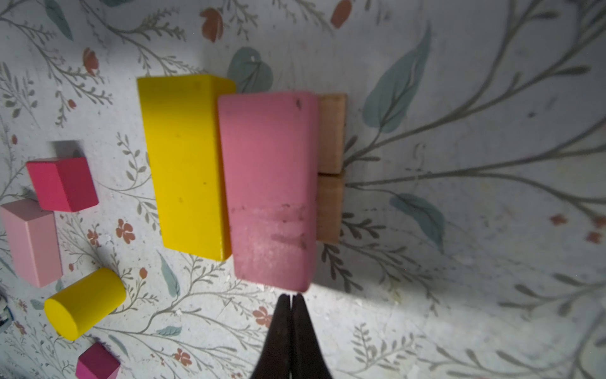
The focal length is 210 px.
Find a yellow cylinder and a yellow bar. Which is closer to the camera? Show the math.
Yellow cylinder: at (83, 303), depth ≈ 13.5 cm
Yellow bar: at (177, 99), depth ≈ 6.8 cm
Compare the depths: 6.8 < 13.5
Closer: yellow bar
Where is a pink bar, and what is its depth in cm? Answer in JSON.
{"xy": [278, 153], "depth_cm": 6.2}
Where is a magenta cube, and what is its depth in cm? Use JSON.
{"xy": [98, 363], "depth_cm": 18.2}
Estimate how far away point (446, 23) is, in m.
0.065
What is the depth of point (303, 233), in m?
0.066
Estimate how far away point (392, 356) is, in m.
0.101
